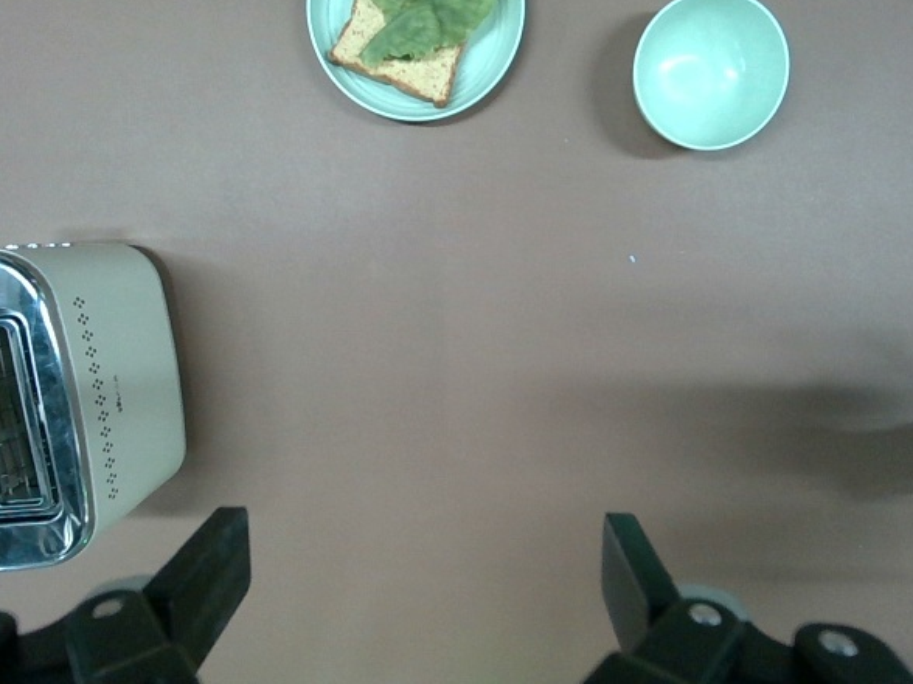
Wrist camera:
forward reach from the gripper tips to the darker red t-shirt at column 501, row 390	not in the image
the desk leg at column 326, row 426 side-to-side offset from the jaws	no desk leg in this image
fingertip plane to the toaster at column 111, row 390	32.5 cm
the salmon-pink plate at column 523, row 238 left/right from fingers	can't see any salmon-pink plate
